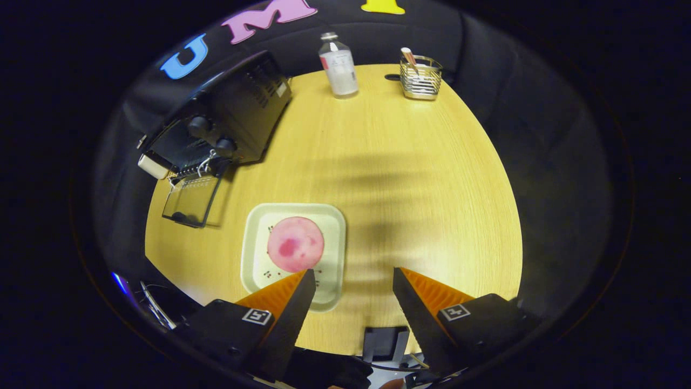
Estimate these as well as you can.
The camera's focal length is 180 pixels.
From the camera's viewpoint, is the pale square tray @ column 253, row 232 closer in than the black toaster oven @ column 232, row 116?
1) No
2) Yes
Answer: 1
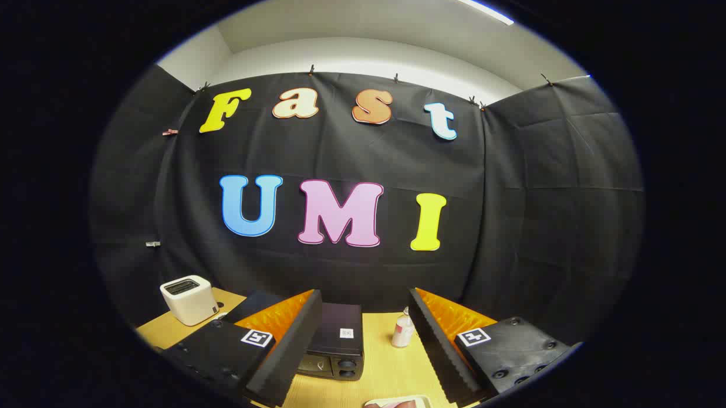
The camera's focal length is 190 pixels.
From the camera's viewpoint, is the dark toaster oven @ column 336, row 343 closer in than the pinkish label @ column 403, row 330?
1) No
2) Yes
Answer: 2
